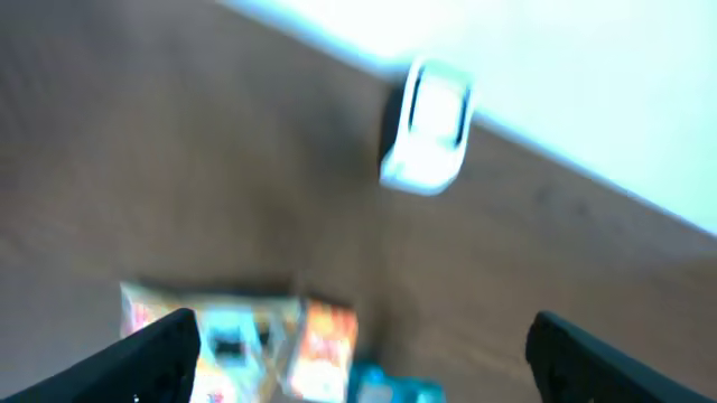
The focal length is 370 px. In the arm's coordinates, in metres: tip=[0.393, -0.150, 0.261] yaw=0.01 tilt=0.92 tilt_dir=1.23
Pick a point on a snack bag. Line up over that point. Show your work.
Snack bag: at (213, 335)
Spot straight below the gripper: (241, 342)
Offset right in the image ≈ -0.021 m
Offset up in the image ≈ 0.005 m
Image right, in the arm's axes = (cos(yaw), sin(yaw)) = (cos(0.01), sin(0.01)) = (1.000, 0.010)
Image up, in the arm's axes = (-sin(yaw), cos(yaw)) = (-0.010, 1.000)
Move = offset right · image right + offset up · image up = -0.021 · (1.000, 0.010) + 0.005 · (-0.010, 1.000) = (-0.021, 0.005) m
Goal = tip + move = (0.393, -0.150) + (-0.021, 0.005) = (0.372, -0.145) m
Length of the move = √((-0.021)² + 0.005²) = 0.022 m
Lined up to begin with (within 0.02 m)? 0.022 ≥ 0.02, so no
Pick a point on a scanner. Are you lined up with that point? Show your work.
Scanner: at (429, 127)
Spot straight below the gripper: (241, 342)
Offset right in the image ≈ 0.172 m
Offset up in the image ≈ 0.229 m
Image right, in the arm's axes = (cos(yaw), sin(yaw)) = (cos(0.01), sin(0.01)) = (1.000, 0.010)
Image up, in the arm's axes = (-sin(yaw), cos(yaw)) = (-0.010, 1.000)
Move = offset right · image right + offset up · image up = 0.172 · (1.000, 0.010) + 0.229 · (-0.010, 1.000) = (0.170, 0.231) m
Goal = tip + move = (0.393, -0.150) + (0.170, 0.231) = (0.563, 0.081) m
Length of the move = √(0.170² + 0.231²) = 0.287 m
Lined up (within 0.02 m)? 0.287 ≥ 0.02, so no
